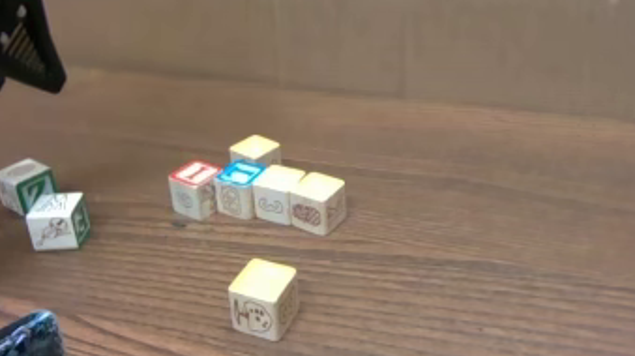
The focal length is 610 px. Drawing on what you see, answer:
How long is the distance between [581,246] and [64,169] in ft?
1.393

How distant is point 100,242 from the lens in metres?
0.445

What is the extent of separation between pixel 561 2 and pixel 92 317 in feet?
1.502

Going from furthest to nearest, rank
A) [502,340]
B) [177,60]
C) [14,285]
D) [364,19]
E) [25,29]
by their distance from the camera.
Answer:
1. [177,60]
2. [364,19]
3. [14,285]
4. [25,29]
5. [502,340]

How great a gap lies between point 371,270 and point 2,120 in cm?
44.3

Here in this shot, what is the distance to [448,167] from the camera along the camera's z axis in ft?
1.672

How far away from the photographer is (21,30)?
14.55 inches

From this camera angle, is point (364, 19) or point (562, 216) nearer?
point (562, 216)

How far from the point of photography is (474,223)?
439 mm

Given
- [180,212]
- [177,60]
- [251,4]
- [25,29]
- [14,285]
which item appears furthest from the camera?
[177,60]

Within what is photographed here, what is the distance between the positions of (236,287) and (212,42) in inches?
16.18

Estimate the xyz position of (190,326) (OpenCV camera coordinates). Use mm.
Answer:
(-73, 86, 368)

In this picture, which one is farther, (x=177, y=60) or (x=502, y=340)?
(x=177, y=60)

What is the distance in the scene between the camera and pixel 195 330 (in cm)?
36.6

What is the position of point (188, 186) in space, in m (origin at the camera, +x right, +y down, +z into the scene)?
(-0.093, 0.005, 0.454)

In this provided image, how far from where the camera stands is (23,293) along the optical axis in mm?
404

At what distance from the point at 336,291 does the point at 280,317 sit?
5.0 cm

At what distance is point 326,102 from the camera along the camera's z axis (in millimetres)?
638

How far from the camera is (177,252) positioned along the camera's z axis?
0.431 metres

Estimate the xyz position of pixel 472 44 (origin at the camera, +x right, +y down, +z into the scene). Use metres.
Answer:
(0.154, -0.132, 0.581)

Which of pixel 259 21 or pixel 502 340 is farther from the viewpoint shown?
pixel 259 21

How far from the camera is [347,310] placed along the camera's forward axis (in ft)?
1.220

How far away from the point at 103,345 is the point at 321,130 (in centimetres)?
29.1
